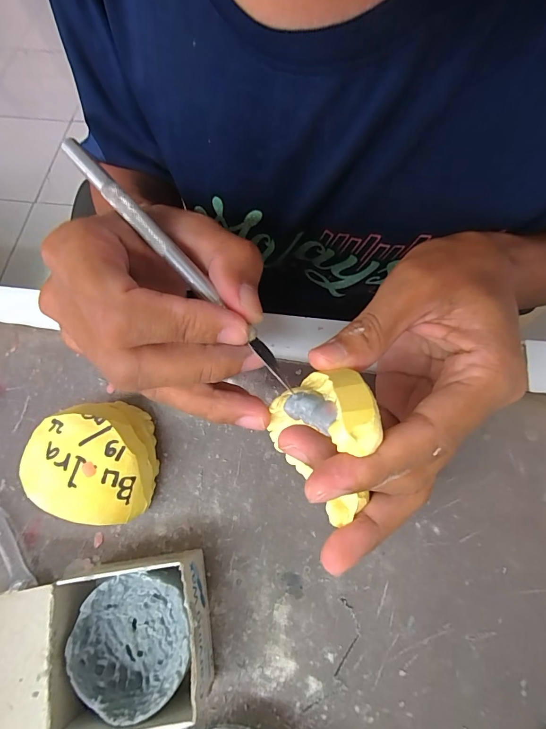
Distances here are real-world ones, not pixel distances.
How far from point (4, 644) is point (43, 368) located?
0.137 metres

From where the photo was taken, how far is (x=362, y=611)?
0.556 ft

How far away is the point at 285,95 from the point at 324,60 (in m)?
0.023

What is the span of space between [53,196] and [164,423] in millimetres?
1457

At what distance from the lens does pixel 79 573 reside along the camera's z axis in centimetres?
18.1

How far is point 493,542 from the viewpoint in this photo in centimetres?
17.5

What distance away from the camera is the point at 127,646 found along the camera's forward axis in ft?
0.528

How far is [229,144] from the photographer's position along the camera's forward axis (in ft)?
0.707

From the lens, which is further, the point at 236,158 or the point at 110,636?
the point at 236,158

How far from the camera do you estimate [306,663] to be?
16.4cm

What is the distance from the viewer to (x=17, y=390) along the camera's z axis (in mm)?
216

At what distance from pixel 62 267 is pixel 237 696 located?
0.193m

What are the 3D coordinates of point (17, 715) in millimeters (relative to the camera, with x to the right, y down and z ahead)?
(-92, 127, 132)

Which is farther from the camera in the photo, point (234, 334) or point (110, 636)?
point (110, 636)

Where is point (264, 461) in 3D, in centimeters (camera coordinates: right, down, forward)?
(-0.4, 5.2, 19.5)

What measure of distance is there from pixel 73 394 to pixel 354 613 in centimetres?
18.8

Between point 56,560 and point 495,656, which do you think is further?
point 56,560

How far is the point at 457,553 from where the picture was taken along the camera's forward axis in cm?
17.5

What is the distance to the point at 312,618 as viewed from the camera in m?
0.170

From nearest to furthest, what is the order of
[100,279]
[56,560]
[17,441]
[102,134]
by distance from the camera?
[100,279] → [56,560] → [17,441] → [102,134]

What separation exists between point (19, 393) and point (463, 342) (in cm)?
23.6

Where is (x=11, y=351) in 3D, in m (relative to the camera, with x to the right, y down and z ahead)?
(-0.161, -0.008, 0.225)

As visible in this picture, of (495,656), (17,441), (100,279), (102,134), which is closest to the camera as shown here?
(100,279)
